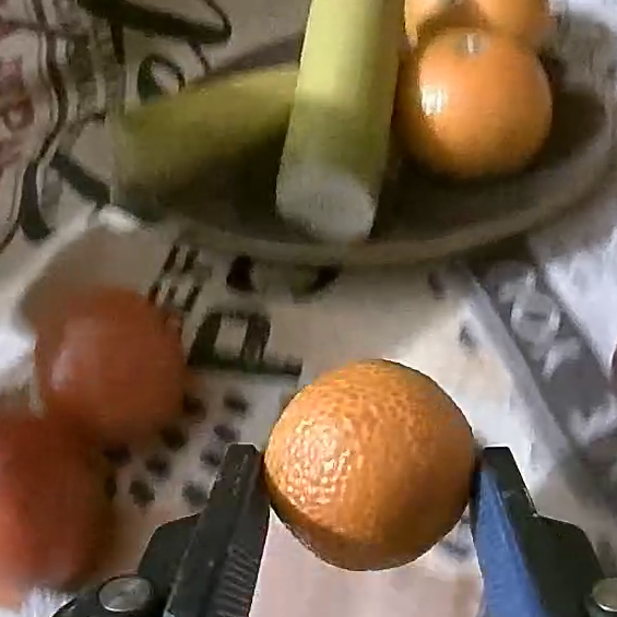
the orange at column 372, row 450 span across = 3.5cm
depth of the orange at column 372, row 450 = 10.6cm
